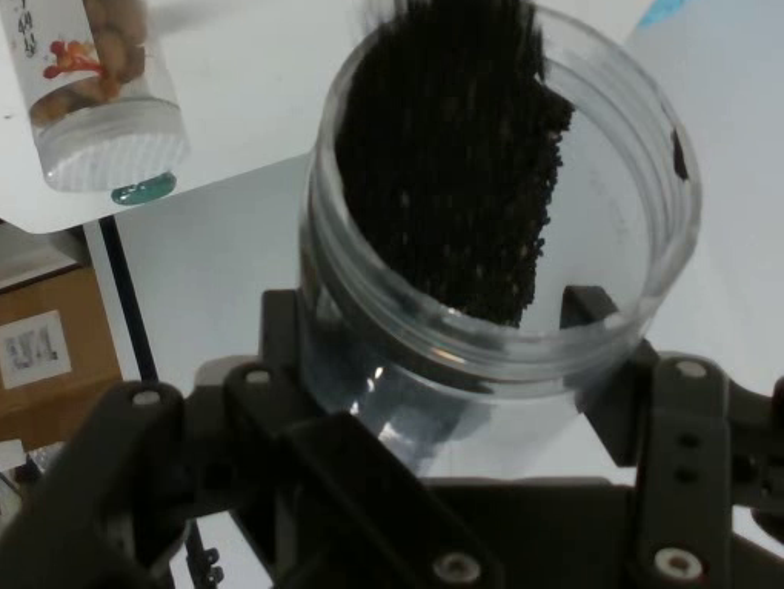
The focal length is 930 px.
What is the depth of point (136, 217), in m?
1.111
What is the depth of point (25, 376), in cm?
143.9
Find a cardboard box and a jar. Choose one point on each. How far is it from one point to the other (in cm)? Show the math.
Cardboard box: at (34, 346), depth: about 144.3 cm
Jar: at (105, 119), depth: about 38.1 cm
Offset in the image plane: about 40.2 cm
Depth offset = 144.3 - 38.1 = 106.2 cm
Straight-line distance = sqrt(offset in the image plane^2 + depth offset^2) = sqrt(40.2^2 + 106.2^2) = 113.6 cm
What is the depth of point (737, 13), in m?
0.973
